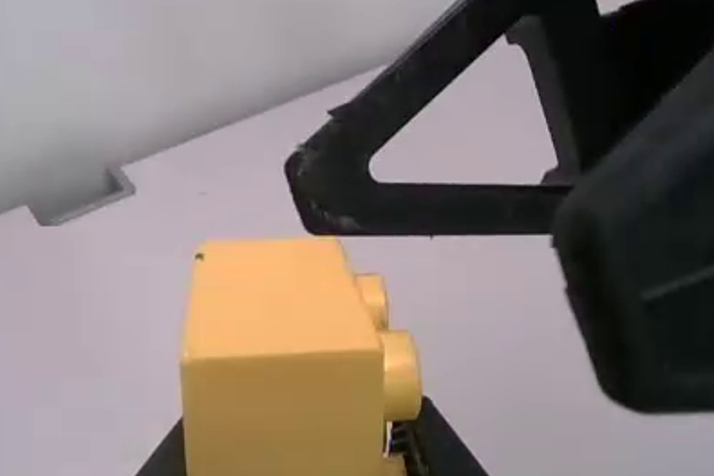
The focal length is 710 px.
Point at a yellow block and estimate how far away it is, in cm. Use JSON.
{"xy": [282, 366], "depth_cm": 6.4}
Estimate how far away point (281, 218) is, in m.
0.457
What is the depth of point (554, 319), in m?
0.395
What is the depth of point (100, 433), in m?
0.335
